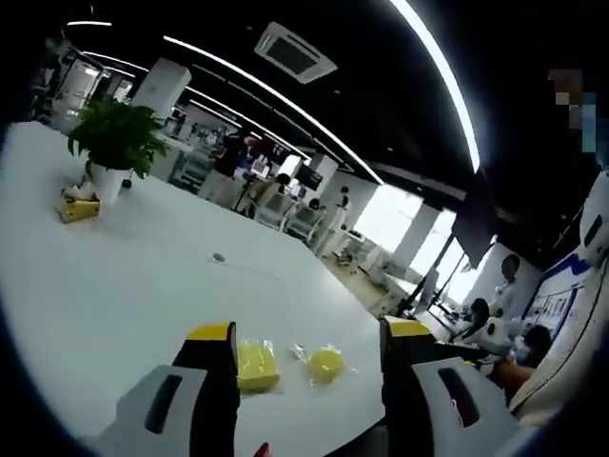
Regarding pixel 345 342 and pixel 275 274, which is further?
pixel 275 274

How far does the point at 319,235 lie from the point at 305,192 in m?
0.964

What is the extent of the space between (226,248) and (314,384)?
21.68 inches

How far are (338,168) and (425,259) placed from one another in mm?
4432

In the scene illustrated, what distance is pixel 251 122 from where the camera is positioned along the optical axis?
5.678 meters

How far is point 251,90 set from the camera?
430.7cm

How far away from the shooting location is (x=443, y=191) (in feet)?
11.877

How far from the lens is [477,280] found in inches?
125.61

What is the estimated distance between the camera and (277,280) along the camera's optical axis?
0.710 meters

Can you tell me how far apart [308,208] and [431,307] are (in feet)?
8.115

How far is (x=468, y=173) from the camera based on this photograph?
2.654 metres

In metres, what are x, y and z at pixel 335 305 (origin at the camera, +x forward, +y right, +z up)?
(0.782, 0.110, -0.314)

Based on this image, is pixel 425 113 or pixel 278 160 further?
pixel 278 160

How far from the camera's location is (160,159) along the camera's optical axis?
2.270 metres

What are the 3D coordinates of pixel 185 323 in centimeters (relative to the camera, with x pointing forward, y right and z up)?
(30.2, -23.7, -18.2)

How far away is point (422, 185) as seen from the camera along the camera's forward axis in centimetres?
418.8

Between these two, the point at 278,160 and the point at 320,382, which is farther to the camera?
the point at 278,160
